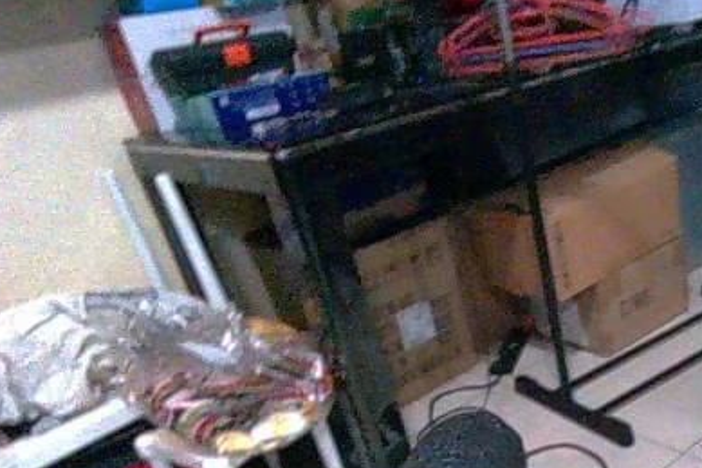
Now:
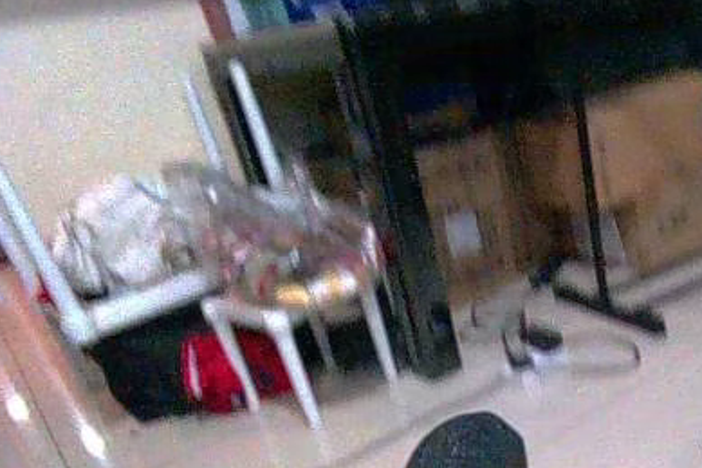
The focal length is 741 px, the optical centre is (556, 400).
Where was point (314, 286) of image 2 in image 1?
[258, 431]
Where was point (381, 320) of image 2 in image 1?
[332, 441]
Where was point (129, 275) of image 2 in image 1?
[52, 404]
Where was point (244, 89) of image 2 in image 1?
[173, 201]
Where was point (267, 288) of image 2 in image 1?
[206, 436]
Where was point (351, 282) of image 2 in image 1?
[298, 422]
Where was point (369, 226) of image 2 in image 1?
[315, 358]
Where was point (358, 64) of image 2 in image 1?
[293, 195]
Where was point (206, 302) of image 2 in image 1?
[141, 439]
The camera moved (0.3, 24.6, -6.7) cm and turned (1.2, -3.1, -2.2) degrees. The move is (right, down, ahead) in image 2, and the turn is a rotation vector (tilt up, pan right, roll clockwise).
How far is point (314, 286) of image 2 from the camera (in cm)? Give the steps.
Same point in image 1: (258, 431)
Lens distortion: small
Corrected for the turn = (258, 431) rotated by (-1.2, 3.1, 2.2) degrees = (302, 435)
Disparity in y = 435 − 286 = 149 px
Pixels from centre = 435 − 400 = 35 px
Depth = (focal length × move down − pixels from centre × move ahead) ÷ disparity = (741 × 24.6 − 35 × (-6.7)) ÷ 149 = (18228.6 − (-234.5)) ÷ 149 = 18463.1 ÷ 149 = 123.9 cm
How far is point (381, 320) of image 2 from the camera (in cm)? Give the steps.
Same point in image 1: (332, 441)
Lens distortion: small
Corrected for the turn = (332, 441) rotated by (-1.2, 3.1, 2.2) degrees = (373, 448)
Disparity in y = 448 − 320 = 128 px
Pixels from centre = 448 − 400 = 48 px
Depth = (focal length × move down − pixels from centre × move ahead) ÷ disparity = (741 × 24.6 − 48 × (-6.7)) ÷ 128 = (18228.6 − (-321.6)) ÷ 128 = 18550.2 ÷ 128 = 144.9 cm
